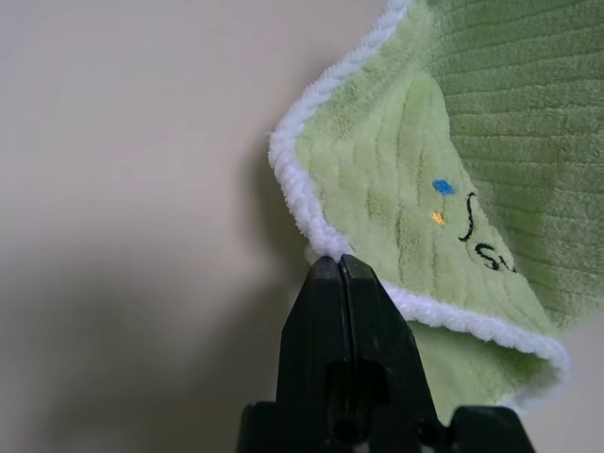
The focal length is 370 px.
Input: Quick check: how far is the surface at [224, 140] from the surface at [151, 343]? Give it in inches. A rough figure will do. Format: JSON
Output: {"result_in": 4}
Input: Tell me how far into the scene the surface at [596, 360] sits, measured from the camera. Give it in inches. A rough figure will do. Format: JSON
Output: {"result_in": 9}
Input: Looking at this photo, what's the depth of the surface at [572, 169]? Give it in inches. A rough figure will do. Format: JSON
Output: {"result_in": 6}
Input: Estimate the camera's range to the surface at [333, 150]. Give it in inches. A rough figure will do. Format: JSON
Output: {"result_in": 6}
